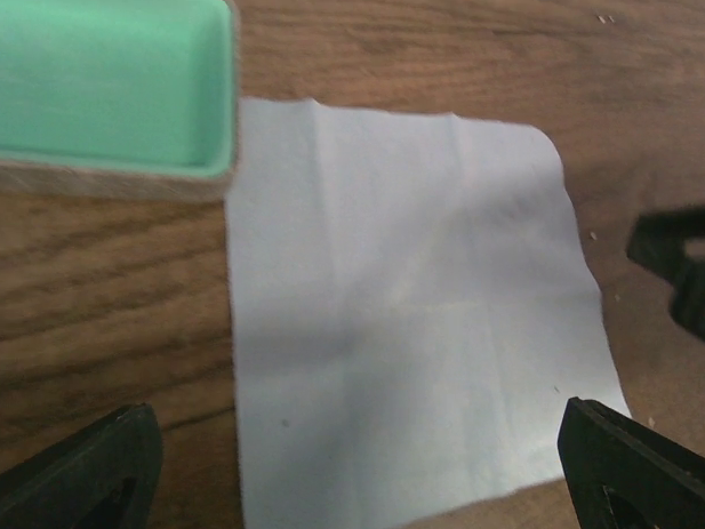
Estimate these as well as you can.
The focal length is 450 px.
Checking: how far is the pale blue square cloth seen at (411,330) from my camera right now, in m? 0.145 metres
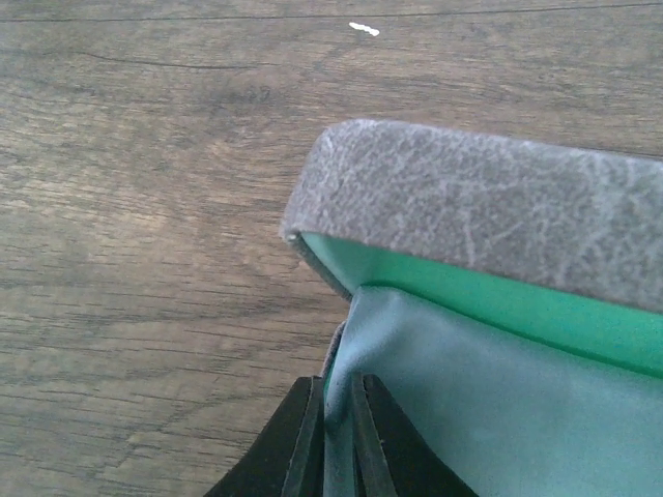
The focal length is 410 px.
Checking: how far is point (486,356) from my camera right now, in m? 0.101 metres
